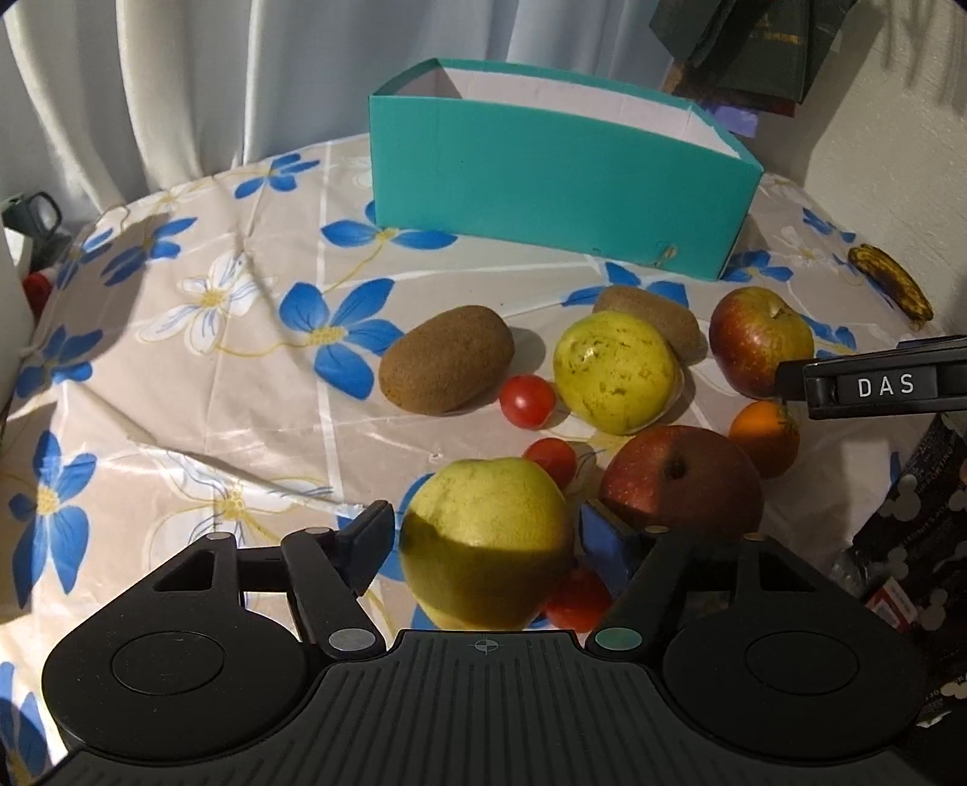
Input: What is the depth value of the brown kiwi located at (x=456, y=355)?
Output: 20.7 cm
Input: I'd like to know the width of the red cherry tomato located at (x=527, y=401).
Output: 2.6 cm
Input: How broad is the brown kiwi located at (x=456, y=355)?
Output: 4.3 cm
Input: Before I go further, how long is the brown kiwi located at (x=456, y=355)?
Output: 6.9 cm
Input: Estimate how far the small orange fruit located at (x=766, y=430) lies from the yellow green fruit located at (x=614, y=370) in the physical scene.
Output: 9.1 cm
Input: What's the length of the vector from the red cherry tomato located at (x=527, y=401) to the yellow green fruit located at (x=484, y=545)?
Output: 10.2 cm
